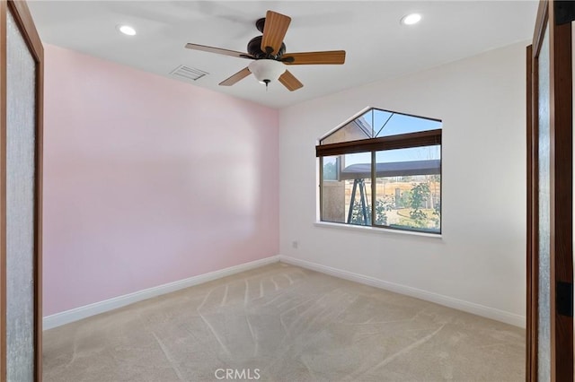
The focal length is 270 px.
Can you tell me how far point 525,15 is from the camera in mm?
2102

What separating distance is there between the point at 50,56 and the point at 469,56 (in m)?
4.00

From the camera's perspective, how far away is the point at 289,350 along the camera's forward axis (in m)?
2.13

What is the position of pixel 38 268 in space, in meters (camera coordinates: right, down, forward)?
(-1.21, 0.38, 1.33)

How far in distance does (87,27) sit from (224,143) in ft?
6.37

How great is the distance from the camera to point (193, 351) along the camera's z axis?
6.93 feet

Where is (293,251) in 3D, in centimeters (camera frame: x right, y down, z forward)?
(10, 100, 447)

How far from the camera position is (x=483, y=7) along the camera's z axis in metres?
2.01

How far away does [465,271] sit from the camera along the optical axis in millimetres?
2809

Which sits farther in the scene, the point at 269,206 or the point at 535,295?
the point at 269,206

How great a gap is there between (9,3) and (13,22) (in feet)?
0.36

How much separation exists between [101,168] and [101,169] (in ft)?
0.06

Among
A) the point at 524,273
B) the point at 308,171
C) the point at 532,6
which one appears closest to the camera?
the point at 532,6

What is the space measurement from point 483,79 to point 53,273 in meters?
4.51

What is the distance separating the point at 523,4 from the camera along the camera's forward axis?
1.97 meters

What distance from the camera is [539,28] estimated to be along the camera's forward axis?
1.11m

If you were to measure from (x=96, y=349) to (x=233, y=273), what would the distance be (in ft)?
6.42

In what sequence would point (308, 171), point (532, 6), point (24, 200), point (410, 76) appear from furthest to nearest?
point (308, 171) > point (410, 76) > point (532, 6) > point (24, 200)

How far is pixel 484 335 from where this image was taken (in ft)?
7.59

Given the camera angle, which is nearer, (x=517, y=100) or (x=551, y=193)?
(x=551, y=193)

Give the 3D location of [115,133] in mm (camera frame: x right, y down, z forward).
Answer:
(-1843, -621, 2920)

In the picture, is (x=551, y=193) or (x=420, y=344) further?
(x=420, y=344)

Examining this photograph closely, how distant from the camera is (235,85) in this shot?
3.57m
